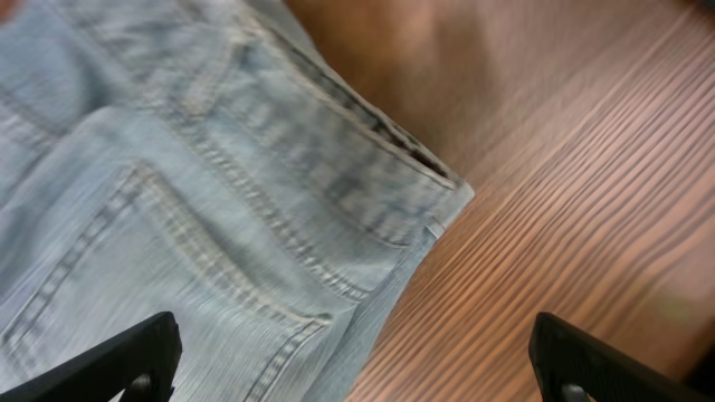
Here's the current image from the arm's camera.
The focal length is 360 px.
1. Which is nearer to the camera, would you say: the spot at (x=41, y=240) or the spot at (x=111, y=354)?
the spot at (x=111, y=354)
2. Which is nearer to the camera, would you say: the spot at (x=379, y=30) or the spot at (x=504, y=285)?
the spot at (x=379, y=30)
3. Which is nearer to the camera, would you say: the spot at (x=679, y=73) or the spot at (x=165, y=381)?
the spot at (x=165, y=381)
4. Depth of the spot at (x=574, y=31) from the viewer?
241 millimetres
